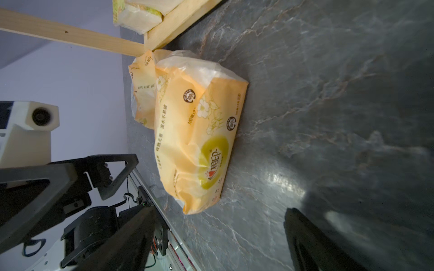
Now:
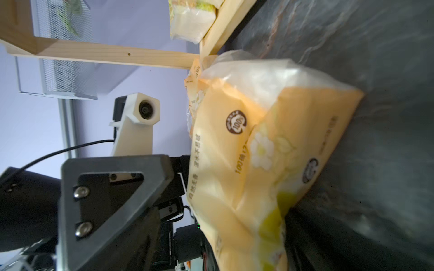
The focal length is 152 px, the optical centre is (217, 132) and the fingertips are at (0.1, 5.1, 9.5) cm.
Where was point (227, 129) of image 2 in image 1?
[183, 100]
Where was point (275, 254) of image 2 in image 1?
[207, 172]
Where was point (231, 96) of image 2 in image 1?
[186, 80]
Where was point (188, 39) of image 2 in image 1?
[134, 29]
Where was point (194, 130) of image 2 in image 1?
[161, 103]
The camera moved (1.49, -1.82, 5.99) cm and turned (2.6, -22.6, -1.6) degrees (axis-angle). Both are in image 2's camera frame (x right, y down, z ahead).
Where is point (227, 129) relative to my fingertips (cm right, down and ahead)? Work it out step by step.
In image 1: (183, 100)
Lens distortion: small, but non-square pixels can throw off triangulation
Depth ≈ 7.5 cm
Right of the camera = (x − centre x) × depth ÷ focal length = (227 − 217) × 7.5 ÷ 152 = 0.5 cm
Down from the camera = (y − centre y) × depth ÷ focal length = (129 − 132) × 7.5 ÷ 152 = -0.1 cm
From the fingertips = (right, down, depth) − fingertips = (0.5, -0.1, 7.5) − (0.1, 5.1, 9.5) = (0.4, -5.2, -2.0) cm
Between the fingers? no
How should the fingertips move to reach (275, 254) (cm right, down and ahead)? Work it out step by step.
In image 1: (207, 172)
Lens distortion: small
Without the rotation = (207, 172) rotated by (-2.6, 22.6, 1.6) degrees = (268, 182)
Disparity in y = 182 − 254 = -72 px
Pixels from centre = 182 − 132 = 50 px
Depth = (focal length × move down − pixels from centre × move ahead) ÷ disparity = (152 × (-1.82) − 50 × 5.99) ÷ (-72) = (-276.64 − 299.5) ÷ (-72) = -576.14 ÷ (-72) = 8.0 cm
Right of the camera ≈ 3.1 cm
Down from the camera ≈ 6.0 cm
From the fingertips = (right, down, depth) − fingertips = (3.1, 6.0, 8.0) − (0.1, 5.1, 9.5) = (3.0, 0.9, -1.5) cm
Between the fingers? maybe
